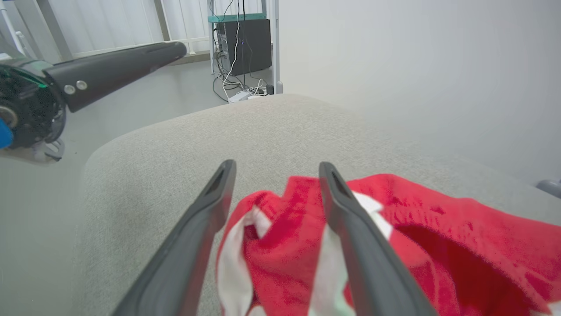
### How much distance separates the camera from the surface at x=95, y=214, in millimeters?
240 mm.

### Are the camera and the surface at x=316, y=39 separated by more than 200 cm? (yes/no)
No.

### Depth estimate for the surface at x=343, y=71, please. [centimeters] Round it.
83 cm.

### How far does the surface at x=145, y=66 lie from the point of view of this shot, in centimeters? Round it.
14 cm.

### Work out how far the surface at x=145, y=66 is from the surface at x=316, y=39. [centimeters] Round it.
91 cm.

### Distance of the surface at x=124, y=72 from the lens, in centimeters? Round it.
13 cm.

